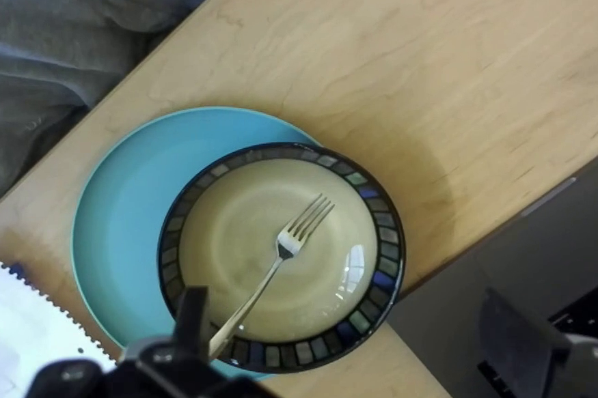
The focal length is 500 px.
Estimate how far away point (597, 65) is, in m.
0.41
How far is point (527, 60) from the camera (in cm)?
40.7
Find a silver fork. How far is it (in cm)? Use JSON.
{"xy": [270, 272], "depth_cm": 44.2}
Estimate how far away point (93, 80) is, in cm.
39.7
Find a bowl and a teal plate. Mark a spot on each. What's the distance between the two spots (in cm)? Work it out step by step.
Bowl: pixel (224, 239), depth ~ 43.9 cm
Teal plate: pixel (117, 205), depth ~ 43.6 cm
Offset in the image plane ~ 9.8 cm
Depth offset = 43.9 - 43.6 = 0.3 cm
Distance = sqrt(offset in the image plane**2 + depth offset**2) = sqrt(9.8**2 + 0.3**2) = 9.8 cm
